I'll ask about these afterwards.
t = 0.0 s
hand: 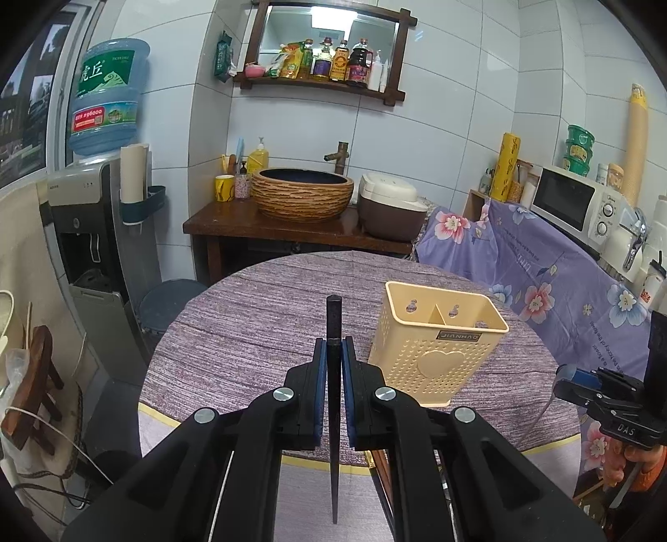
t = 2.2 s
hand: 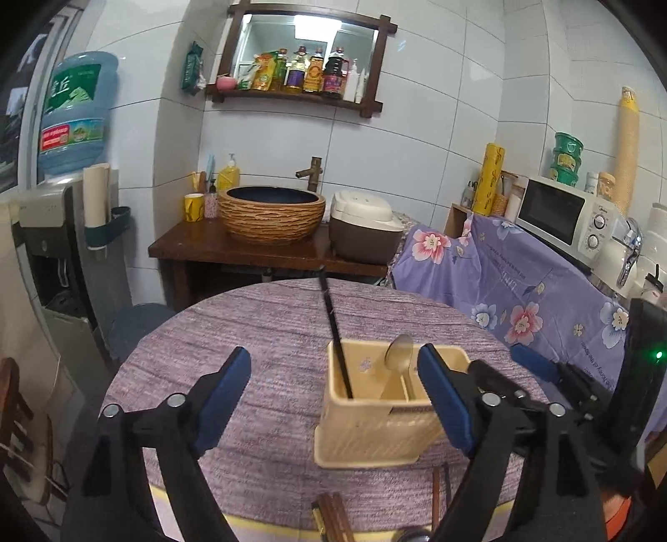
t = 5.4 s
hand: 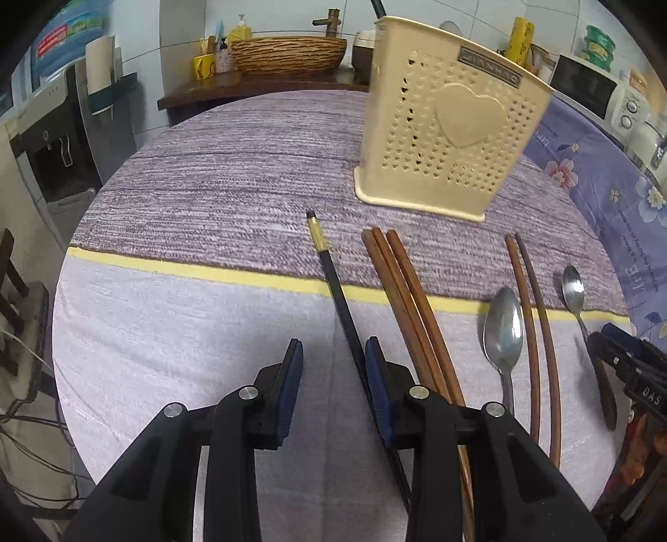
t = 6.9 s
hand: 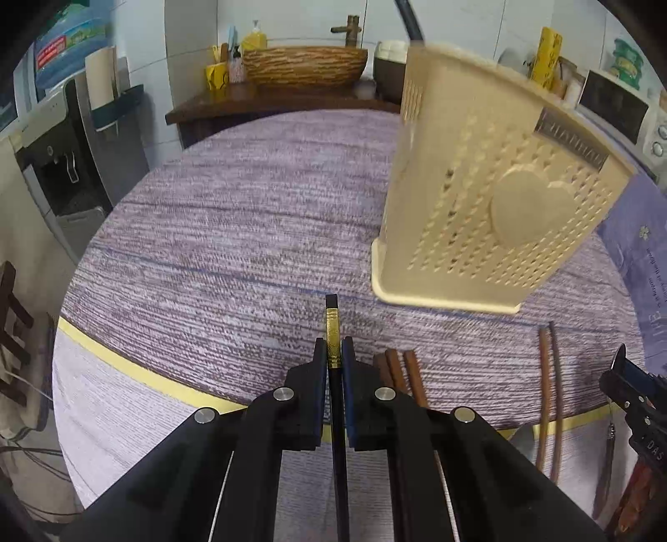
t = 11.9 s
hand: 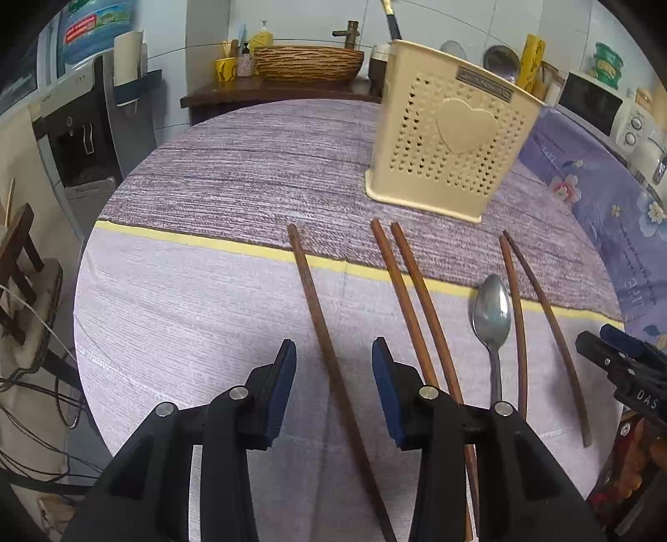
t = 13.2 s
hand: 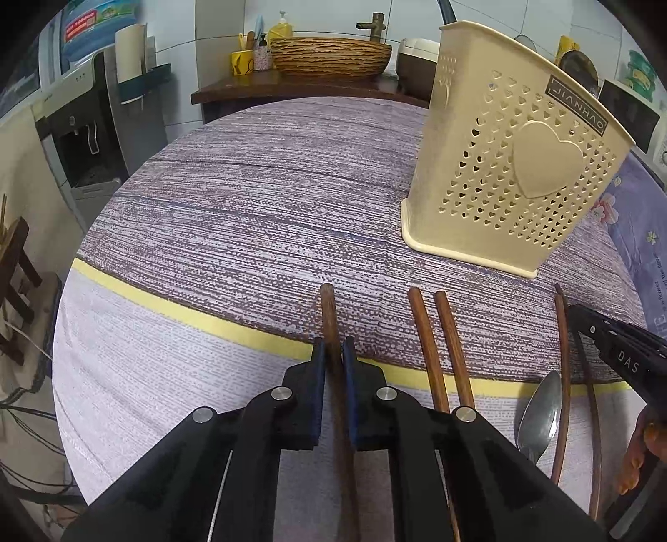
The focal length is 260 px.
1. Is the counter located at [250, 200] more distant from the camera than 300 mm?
Nope
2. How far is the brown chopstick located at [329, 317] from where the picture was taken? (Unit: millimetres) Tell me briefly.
Looks like 139 mm.
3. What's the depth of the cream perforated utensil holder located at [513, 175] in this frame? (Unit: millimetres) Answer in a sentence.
I'd say 113 mm.
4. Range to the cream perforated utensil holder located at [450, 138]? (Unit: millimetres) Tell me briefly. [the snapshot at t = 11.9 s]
Close to 175 mm.
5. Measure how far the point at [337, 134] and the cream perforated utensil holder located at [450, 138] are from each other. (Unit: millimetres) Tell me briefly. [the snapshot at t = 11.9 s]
Approximately 212 mm.
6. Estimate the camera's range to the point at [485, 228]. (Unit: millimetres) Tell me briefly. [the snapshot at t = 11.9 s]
Close to 241 mm.
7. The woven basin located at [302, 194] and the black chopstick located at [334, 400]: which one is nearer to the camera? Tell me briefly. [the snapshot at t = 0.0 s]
Should be the black chopstick.
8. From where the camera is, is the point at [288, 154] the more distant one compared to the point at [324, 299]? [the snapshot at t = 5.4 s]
Yep
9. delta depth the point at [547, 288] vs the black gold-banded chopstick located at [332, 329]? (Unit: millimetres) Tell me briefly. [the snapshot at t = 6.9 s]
66 mm farther.
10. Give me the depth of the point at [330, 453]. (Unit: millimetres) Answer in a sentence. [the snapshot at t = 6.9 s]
The point at [330, 453] sits about 115 mm away.
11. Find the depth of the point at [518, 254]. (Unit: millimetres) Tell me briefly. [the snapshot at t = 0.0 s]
Maybe 853 mm.
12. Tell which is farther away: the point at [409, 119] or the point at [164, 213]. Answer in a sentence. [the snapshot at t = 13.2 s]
The point at [409, 119] is more distant.
